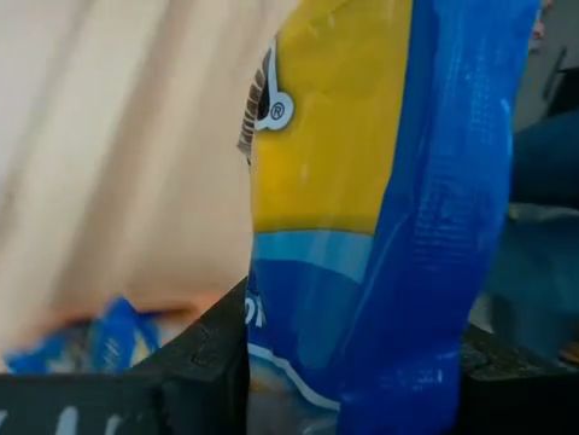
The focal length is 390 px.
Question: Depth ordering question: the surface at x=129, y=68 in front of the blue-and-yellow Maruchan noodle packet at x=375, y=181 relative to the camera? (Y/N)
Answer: N

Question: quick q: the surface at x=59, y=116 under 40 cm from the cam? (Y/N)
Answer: Y

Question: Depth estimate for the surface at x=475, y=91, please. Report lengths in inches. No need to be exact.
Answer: 2

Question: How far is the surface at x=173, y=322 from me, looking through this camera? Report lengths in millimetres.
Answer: 247

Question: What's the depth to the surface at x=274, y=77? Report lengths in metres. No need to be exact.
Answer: 0.07

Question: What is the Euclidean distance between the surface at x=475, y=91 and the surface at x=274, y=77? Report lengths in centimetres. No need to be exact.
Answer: 3

